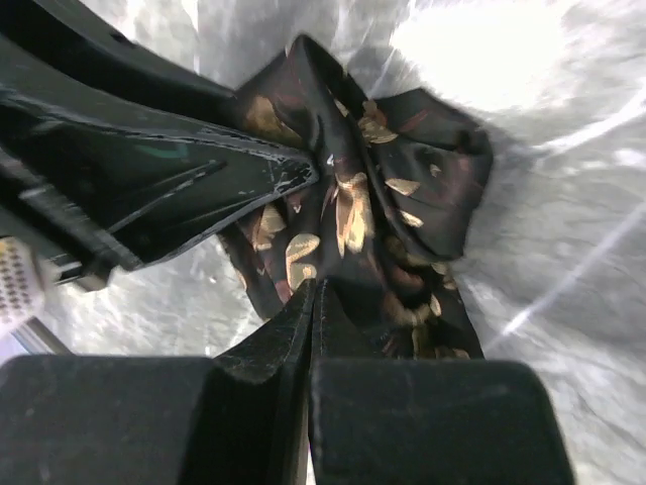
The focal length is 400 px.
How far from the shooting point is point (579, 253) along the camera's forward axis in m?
0.13

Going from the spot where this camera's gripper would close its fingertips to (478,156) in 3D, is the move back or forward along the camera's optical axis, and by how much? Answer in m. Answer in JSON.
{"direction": "back", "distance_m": 0.029}

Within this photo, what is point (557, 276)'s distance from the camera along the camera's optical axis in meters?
0.14

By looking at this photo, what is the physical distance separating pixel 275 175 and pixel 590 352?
0.424 feet

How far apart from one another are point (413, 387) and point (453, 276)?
13.4 centimetres

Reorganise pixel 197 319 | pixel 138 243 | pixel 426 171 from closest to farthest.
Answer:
pixel 426 171 → pixel 138 243 → pixel 197 319

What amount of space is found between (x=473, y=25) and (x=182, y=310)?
0.27 m

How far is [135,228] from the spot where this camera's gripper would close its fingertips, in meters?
0.07

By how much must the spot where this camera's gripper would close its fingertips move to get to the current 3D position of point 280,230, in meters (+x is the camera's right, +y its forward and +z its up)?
(-0.015, 0.013, 0.022)

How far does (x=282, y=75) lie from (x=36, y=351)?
0.70 m

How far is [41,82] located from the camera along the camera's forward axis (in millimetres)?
110

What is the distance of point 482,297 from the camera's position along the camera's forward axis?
15.7cm

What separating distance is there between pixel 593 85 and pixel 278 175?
0.10 metres

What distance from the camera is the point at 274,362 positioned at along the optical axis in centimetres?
7.4

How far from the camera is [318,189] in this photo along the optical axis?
5.90 inches

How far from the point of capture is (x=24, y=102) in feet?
0.34

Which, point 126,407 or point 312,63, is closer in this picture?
point 126,407

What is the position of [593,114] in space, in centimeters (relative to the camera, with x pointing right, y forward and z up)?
(7.9, 11.8, 3.8)

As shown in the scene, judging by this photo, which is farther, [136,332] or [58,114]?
[136,332]

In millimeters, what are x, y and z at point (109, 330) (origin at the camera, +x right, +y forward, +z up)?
(-232, 413, -95)

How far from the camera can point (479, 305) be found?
0.521ft

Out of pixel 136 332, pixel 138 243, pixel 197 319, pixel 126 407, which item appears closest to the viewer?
pixel 126 407

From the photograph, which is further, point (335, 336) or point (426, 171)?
point (426, 171)

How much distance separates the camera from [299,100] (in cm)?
13.2

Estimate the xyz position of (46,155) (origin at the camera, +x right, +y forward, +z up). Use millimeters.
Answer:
(-89, 123, 27)

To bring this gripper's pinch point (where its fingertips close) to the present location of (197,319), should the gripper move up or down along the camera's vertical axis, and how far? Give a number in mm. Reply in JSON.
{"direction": "down", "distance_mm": 41}

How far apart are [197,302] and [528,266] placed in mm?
225
